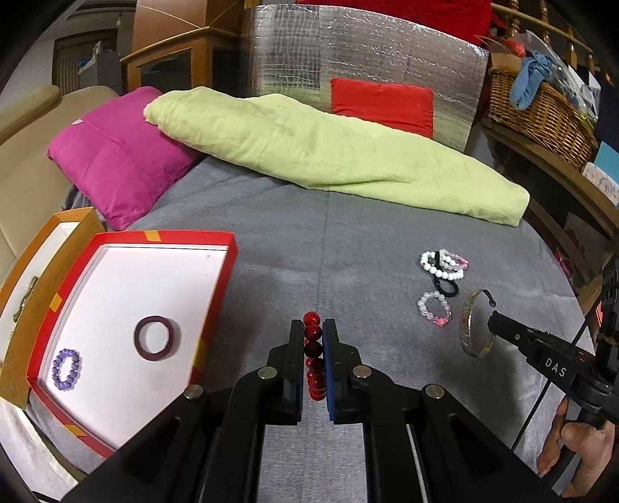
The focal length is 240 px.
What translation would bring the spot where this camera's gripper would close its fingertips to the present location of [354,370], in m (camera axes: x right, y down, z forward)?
(0.016, 0.000, -0.057)

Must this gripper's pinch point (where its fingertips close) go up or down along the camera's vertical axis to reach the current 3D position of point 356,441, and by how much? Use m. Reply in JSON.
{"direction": "down", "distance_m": 0.111}

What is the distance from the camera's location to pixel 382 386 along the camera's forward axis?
0.064 meters

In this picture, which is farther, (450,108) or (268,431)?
(450,108)

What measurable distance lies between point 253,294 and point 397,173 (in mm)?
351

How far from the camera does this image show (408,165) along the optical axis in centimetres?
42.4

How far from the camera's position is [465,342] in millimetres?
154

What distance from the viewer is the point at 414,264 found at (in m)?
0.305

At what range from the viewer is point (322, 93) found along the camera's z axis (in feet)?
2.556

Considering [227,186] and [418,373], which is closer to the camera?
[418,373]

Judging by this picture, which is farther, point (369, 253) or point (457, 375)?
point (369, 253)

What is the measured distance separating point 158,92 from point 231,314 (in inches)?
27.02

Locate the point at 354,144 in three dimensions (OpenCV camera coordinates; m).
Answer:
(0.090, -0.243, 0.427)

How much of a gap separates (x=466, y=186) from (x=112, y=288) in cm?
65.1

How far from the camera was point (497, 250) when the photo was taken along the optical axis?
35.5 cm

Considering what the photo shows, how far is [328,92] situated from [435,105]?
444 mm

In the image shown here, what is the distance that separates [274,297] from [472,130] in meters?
1.132

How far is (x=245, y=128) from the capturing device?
368 millimetres

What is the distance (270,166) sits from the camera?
0.402m

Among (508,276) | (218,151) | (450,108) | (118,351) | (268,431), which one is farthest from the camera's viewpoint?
(450,108)

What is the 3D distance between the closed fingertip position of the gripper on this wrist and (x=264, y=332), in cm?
10.6

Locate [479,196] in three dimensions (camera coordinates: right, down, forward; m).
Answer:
(0.368, -0.150, 0.399)

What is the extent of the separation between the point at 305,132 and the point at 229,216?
0.232 meters

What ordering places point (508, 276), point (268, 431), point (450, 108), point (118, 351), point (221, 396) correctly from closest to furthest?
point (221, 396), point (268, 431), point (118, 351), point (508, 276), point (450, 108)

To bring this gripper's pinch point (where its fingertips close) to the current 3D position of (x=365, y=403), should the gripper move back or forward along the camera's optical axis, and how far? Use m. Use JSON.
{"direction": "back", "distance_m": 0.068}

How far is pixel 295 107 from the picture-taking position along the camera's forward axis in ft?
1.830

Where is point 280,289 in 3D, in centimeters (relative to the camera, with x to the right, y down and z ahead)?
(-3.2, 2.6, 26.4)
